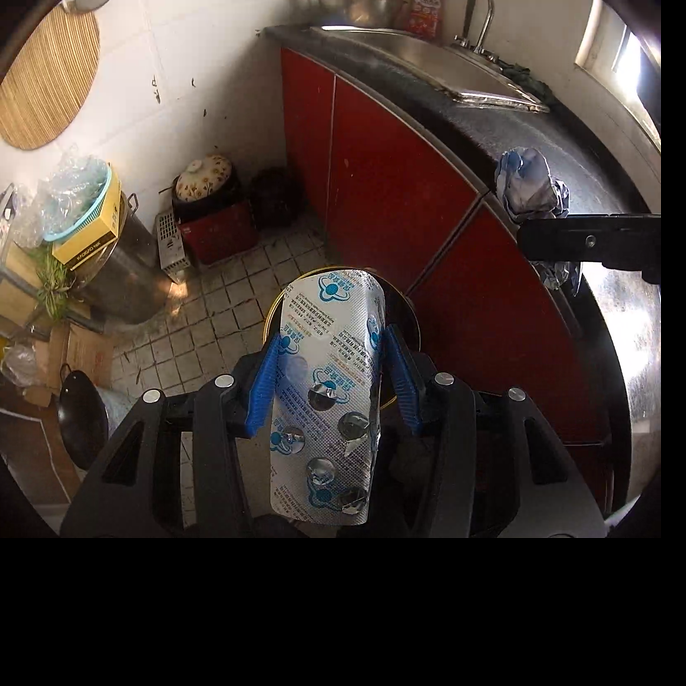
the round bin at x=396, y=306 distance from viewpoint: 42.0 centimetres
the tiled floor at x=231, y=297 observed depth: 91.0 centimetres
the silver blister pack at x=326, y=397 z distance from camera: 8.9 centimetres
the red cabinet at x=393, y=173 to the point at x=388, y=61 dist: 20.0 centimetres
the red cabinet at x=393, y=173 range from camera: 41.1 centimetres
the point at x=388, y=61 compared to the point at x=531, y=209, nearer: the point at x=531, y=209
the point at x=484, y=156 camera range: 19.2 centimetres
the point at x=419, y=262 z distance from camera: 44.9 centimetres
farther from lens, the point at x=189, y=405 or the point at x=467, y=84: the point at x=467, y=84
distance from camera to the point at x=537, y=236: 8.1 centimetres
